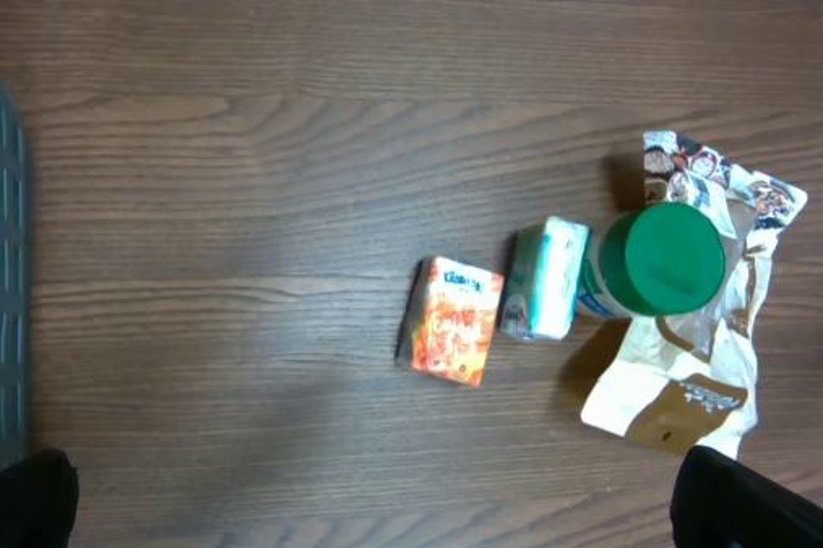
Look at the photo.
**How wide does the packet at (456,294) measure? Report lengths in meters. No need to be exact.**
About 0.06 m across.

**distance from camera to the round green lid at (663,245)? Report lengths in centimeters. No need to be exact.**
It's about 30 cm away.

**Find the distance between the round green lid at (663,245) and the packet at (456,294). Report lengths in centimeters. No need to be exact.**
12 cm

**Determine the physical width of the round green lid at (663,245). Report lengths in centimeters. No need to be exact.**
Something like 7 cm.

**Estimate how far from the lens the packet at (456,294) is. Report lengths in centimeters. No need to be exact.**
Roughly 34 cm from the viewpoint.

